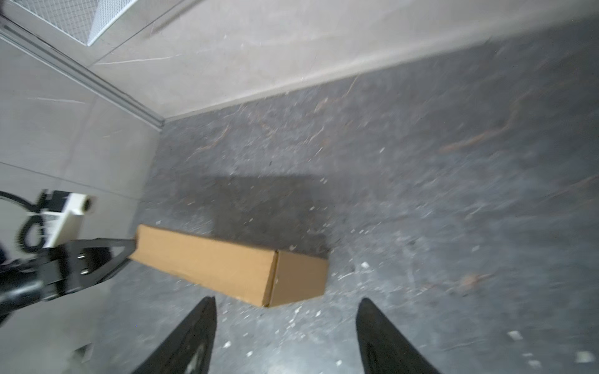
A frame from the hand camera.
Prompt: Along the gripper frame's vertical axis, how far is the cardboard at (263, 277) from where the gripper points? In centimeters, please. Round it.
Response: down: 8 cm

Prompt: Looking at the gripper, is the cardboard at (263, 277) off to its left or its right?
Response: left

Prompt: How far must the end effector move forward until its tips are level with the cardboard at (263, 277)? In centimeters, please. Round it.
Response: 9 cm

